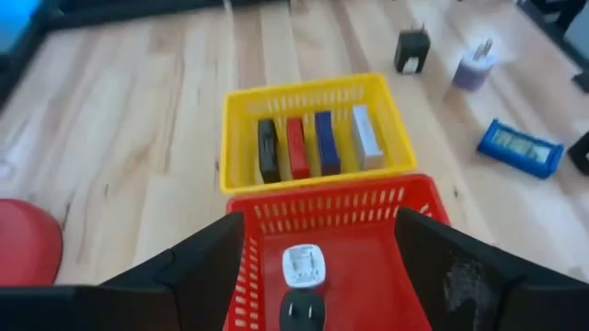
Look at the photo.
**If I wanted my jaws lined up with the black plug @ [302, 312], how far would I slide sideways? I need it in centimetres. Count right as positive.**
-0.6

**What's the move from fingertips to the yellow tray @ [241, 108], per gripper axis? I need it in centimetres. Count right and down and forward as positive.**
[-6.5, -1.0, 20.1]

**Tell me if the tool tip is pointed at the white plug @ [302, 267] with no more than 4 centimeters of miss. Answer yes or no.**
No.

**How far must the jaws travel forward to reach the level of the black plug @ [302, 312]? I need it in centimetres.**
5.5

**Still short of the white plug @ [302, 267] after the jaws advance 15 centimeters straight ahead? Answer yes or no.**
No.

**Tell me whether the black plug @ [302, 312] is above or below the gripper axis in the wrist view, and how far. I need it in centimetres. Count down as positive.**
10.0

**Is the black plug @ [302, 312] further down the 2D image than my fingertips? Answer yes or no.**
Yes.

